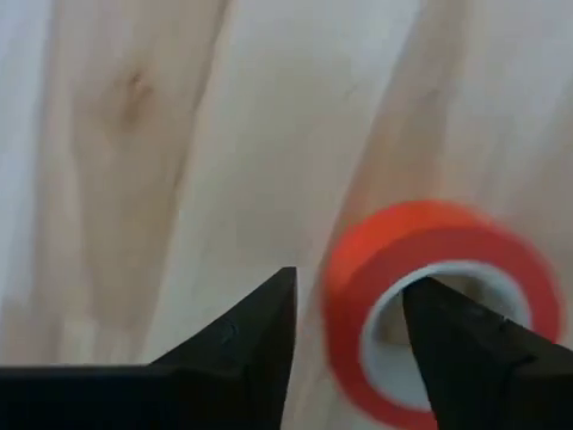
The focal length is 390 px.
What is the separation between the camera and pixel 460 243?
9.9cm

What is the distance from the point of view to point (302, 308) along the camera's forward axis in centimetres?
12.8

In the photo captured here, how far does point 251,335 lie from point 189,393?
1.15 inches

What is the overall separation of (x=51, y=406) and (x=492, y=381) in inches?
2.38

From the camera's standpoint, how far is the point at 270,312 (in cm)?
7.8

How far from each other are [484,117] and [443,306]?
68 mm

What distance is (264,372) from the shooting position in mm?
70

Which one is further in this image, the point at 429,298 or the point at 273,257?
the point at 273,257

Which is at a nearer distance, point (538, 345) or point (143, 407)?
point (143, 407)

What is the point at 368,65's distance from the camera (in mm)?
110

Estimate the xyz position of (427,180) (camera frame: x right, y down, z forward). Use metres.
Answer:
(0.045, -0.011, 0.119)

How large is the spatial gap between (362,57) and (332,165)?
3.2cm

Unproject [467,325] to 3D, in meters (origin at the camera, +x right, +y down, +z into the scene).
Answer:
(0.034, 0.021, 0.069)

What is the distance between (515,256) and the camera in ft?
0.325

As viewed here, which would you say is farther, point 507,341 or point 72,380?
point 507,341

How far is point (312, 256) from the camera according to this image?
12.4 centimetres

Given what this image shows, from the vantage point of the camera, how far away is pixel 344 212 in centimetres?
12.1
